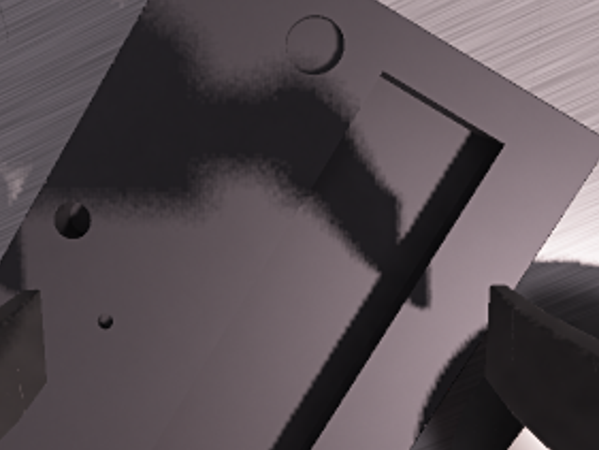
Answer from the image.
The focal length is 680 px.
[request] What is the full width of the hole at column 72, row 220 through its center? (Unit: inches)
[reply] Approx. 0.4 in.
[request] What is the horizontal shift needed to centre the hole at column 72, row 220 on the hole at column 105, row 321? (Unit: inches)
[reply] Approx. 1.2 in.
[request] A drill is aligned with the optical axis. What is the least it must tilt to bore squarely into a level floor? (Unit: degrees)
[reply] Approx. 6 degrees.
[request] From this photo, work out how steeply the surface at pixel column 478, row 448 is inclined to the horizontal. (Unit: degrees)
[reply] Approx. 89 degrees.
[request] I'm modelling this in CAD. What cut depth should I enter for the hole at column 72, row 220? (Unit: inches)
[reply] Approx. 0.5 in.
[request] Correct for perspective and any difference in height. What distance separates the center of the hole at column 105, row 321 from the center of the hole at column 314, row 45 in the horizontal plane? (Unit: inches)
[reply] Approx. 3.9 in.
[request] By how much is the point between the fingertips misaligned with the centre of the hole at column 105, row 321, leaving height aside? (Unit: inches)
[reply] Approx. 2.0 in.
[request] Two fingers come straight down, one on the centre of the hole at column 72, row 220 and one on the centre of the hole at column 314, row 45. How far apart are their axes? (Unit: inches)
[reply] Approx. 3.4 in.
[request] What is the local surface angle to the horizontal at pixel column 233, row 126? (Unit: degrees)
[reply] Approx. 0 degrees.
